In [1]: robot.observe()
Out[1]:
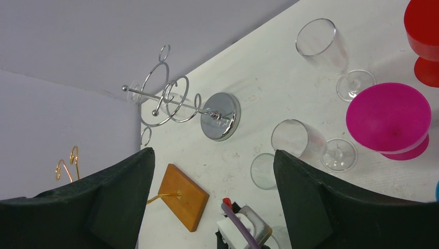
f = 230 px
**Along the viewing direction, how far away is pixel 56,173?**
It's 740 mm away.

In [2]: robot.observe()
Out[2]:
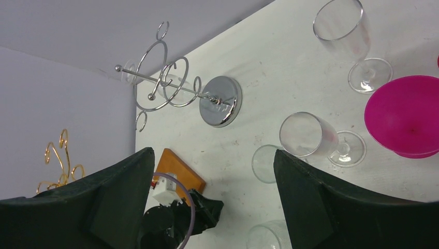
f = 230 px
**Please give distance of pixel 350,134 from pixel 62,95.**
I'd say 887 mm.

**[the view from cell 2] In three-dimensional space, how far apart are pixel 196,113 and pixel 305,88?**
Just about 348 mm.

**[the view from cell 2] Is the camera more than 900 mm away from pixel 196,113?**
Nope

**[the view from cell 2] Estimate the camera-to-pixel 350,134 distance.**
Roughly 412 mm from the viewpoint.

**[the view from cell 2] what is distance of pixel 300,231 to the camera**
Pixel 300,231 sits about 103 mm away.

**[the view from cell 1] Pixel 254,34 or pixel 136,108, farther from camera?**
The farther one is pixel 136,108.

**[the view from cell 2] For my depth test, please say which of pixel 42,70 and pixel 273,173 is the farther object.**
Pixel 42,70 is the more distant one.

